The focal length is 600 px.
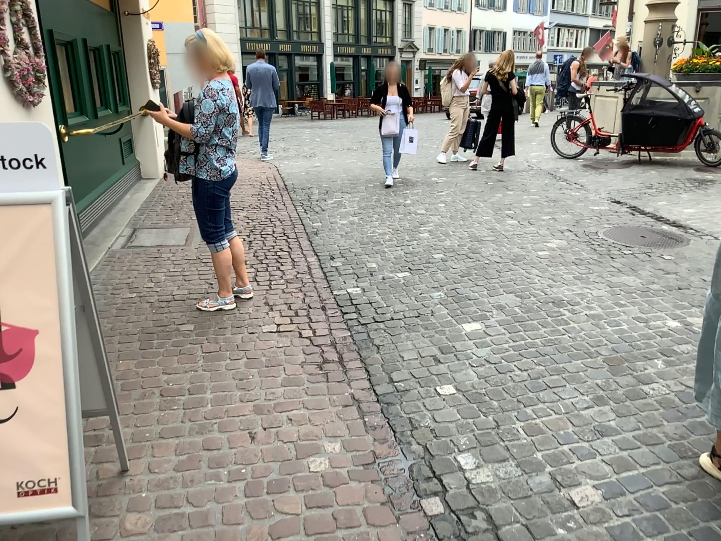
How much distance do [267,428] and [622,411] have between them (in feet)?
4.99

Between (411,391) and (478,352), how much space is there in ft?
1.72

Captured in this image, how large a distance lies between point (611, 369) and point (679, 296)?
3.93 feet

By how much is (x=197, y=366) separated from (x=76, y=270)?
1.45m

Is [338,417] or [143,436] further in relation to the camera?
[338,417]

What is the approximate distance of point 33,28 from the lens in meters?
3.40

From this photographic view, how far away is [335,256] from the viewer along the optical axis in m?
4.88

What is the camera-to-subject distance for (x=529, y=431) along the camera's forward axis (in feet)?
8.20

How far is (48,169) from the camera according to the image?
1.63 m

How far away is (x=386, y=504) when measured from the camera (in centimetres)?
214

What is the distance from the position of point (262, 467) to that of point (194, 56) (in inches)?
92.7

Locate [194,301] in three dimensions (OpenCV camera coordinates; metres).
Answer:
(-1.07, 0.20, 4.02)

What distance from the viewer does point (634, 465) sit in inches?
88.2

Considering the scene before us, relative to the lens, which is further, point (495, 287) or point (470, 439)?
point (495, 287)

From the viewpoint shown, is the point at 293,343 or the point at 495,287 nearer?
the point at 293,343

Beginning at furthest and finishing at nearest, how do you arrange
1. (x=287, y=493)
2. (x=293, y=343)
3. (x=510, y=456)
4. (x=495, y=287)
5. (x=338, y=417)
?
(x=495, y=287) > (x=293, y=343) > (x=338, y=417) > (x=510, y=456) > (x=287, y=493)

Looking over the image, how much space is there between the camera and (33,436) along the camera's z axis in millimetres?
1644

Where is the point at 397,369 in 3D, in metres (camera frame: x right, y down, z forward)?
(0.22, 0.51, 3.10)

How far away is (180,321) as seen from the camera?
3.70 meters

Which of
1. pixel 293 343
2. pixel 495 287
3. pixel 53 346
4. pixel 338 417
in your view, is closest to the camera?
pixel 53 346

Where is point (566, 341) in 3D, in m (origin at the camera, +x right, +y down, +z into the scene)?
(1.14, 0.38, 3.25)

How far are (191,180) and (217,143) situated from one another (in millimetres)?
334

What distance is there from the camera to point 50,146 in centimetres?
164
